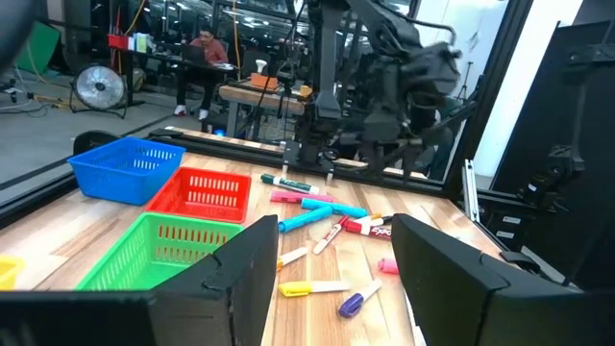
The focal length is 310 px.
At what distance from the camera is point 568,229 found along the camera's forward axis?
89.33 inches

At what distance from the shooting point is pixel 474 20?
3533mm

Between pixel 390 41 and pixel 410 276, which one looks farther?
pixel 390 41

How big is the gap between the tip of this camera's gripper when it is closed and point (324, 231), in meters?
0.400

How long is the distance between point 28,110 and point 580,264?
17.223 feet

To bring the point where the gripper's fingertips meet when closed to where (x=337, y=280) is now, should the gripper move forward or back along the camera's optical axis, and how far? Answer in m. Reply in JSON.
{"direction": "forward", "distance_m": 0.283}

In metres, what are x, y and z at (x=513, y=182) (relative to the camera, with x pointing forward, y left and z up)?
(2.715, -1.795, -0.053)

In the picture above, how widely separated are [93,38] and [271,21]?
220.0cm

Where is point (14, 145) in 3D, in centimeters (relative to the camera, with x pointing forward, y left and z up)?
(251.1, 240.1, 24.9)

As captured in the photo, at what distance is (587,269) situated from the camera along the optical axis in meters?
2.088

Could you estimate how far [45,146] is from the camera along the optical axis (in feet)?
8.529

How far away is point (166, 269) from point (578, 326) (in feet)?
1.222

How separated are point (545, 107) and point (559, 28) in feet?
2.179

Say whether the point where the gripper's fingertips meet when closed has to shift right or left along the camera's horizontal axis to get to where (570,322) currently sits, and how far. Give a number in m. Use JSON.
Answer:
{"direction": "right", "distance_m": 0.026}

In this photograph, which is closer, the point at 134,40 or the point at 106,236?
the point at 106,236

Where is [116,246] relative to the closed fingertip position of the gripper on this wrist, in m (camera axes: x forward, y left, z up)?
(0.174, 0.187, -0.046)

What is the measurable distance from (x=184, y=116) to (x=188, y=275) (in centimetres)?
408.7

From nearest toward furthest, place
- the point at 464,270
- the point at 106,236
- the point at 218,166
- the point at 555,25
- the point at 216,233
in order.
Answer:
the point at 464,270 < the point at 216,233 < the point at 106,236 < the point at 218,166 < the point at 555,25

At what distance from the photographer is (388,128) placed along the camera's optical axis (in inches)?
18.91

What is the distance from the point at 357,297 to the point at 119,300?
351 mm

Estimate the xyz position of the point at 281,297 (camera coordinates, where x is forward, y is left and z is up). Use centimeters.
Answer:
(34.6, 3.2, -13.5)

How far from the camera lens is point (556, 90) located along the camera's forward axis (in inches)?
95.71

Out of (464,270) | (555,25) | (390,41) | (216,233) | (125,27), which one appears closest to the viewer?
(464,270)

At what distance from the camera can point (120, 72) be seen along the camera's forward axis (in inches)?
136.02

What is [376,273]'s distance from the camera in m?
0.423

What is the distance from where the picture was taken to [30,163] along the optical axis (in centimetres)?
227.3

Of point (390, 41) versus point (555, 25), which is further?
point (555, 25)
